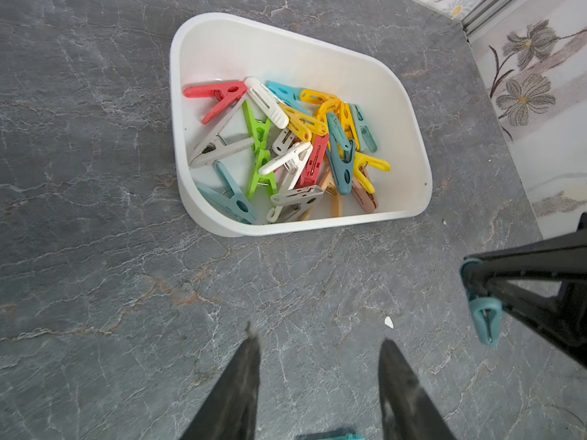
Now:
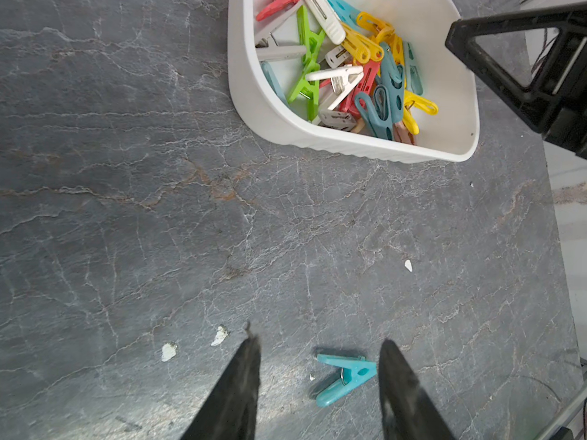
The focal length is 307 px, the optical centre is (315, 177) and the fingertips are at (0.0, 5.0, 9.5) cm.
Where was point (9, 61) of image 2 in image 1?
out of view
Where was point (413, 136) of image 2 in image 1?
[372, 194]
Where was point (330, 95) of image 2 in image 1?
[287, 175]
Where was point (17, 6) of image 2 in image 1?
out of view
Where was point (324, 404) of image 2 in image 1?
out of view
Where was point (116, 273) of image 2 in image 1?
[80, 408]
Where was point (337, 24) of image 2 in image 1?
[280, 111]
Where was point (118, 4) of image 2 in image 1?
[68, 144]
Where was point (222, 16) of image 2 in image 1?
[170, 128]
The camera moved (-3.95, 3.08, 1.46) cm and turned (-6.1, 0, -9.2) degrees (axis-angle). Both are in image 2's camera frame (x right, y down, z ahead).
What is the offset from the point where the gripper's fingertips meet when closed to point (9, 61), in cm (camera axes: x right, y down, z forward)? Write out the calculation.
Same point in image 1: out of view, so can't triangulate
Depth ≈ 15.5 cm
Right of the camera ≈ -15.6 cm
Down from the camera ≈ -5.5 cm
Offset = (right, down, depth) - fingertips = (-15.6, -5.5, 15.5) - (0.0, 5.0, 9.5) = (-15.6, -10.5, 6.0) cm
Between the fingers? no
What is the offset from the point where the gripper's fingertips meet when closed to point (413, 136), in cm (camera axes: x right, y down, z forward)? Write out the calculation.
Same point in image 1: (372, 194)
Lens distortion: small
Corrected for the turn = (372, 194) rotated by (6.1, 0, 9.2) degrees = (371, 170)
Disparity in x = 371 - 413 = -42 px
Pixels from centre = 371 - 315 = 56 px
Depth = (focal length * move right - pixels from centre * move ahead) / disparity = (307 * (-3.95) - 56 * 1.46) / (-42) = (-1212.65 - 81.76) / (-42) = -1294.41 / (-42) = 30.8 cm
Right of the camera ≈ 9.8 cm
Down from the camera ≈ -3.9 cm
Offset = (right, down, depth) - fingertips = (9.8, -3.9, 30.8) - (0.0, 5.0, 9.5) = (9.8, -8.9, 21.3) cm
Between the fingers? no
